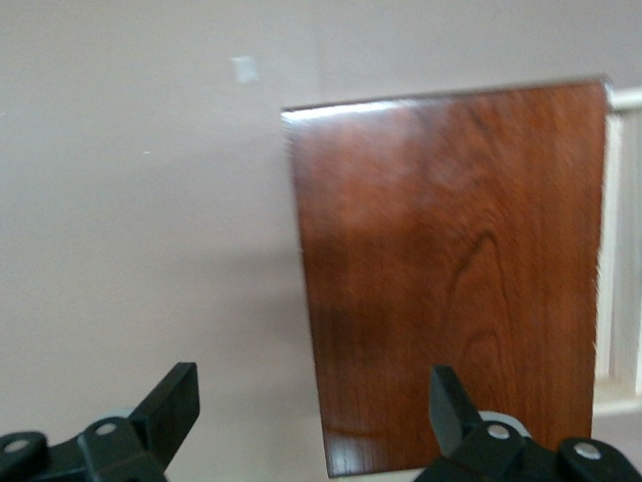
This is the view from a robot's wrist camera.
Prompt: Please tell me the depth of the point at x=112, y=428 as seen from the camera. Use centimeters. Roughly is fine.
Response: 11 centimeters

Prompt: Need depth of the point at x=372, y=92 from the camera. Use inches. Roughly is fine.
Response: 20 inches

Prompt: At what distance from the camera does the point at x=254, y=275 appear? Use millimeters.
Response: 550 millimeters

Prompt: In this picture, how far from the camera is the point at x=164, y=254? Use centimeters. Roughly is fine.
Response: 54 centimeters

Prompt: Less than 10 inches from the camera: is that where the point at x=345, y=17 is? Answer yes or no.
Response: No

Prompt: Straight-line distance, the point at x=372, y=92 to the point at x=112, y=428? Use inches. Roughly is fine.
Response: 19 inches

